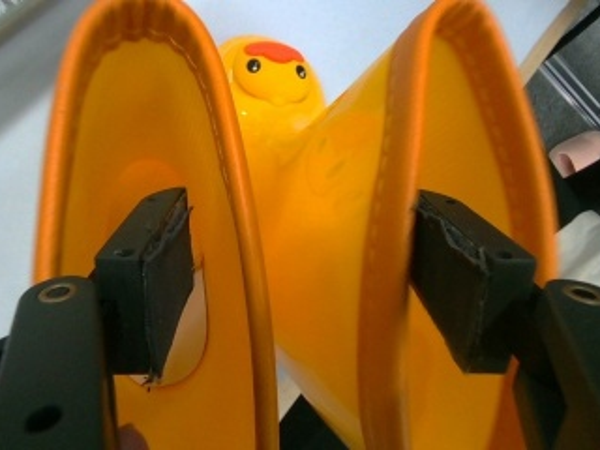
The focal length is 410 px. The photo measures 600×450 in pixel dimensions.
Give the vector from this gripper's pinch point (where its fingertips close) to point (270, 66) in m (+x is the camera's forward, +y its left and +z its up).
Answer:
(0.142, 0.015, 0.093)

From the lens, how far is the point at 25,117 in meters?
0.238

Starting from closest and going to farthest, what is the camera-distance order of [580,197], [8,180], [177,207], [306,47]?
[177,207] < [8,180] < [306,47] < [580,197]

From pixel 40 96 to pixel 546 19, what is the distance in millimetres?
434

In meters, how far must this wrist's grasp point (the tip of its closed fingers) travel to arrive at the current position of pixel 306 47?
0.237

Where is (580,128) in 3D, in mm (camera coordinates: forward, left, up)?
(1290, -850, 294)

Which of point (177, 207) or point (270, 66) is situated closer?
point (177, 207)

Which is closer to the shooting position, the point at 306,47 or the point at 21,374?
the point at 21,374

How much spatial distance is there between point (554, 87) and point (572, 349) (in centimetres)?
147.6

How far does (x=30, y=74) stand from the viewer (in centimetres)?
24.2

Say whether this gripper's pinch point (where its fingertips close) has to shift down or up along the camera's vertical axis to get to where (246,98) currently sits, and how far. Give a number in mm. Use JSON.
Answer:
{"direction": "up", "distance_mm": 73}

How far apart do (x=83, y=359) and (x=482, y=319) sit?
70mm

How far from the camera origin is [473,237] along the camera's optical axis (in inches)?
3.36

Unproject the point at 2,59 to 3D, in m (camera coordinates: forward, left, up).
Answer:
(0.238, 0.184, 0.103)

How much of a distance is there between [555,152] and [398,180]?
1.354 metres

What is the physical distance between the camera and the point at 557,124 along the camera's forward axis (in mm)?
1265

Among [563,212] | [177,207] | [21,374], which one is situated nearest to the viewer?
[21,374]

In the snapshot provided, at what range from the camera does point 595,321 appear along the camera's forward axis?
0.068 meters

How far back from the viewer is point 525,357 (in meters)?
0.077

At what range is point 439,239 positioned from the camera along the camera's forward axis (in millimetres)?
93

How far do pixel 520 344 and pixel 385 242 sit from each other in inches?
1.39

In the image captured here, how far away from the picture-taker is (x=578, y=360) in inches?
2.38

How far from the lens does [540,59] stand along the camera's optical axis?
408 mm

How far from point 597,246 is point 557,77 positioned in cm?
104.6

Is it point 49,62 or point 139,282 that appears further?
point 49,62

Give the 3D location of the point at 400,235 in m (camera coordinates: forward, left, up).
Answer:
(0.101, -0.024, -0.003)

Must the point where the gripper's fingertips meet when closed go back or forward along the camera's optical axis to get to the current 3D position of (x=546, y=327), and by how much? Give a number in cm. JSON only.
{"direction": "back", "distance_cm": 3.7}
